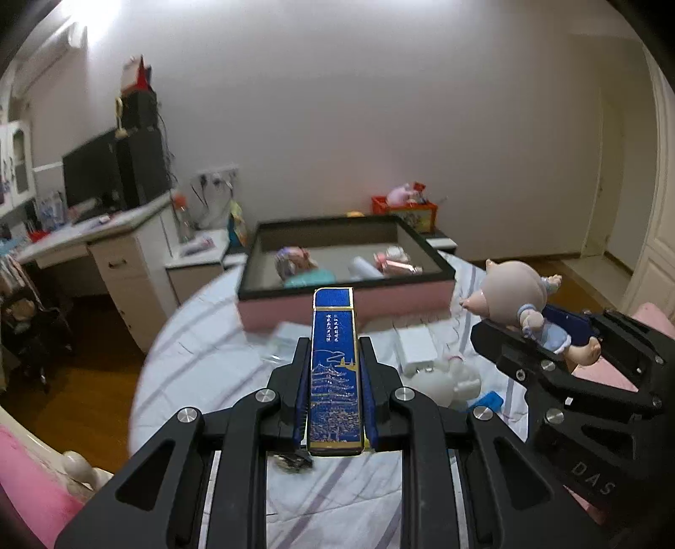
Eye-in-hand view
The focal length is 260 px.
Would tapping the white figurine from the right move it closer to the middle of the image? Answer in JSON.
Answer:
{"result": "yes"}
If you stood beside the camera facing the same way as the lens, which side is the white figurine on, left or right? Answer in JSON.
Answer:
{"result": "right"}
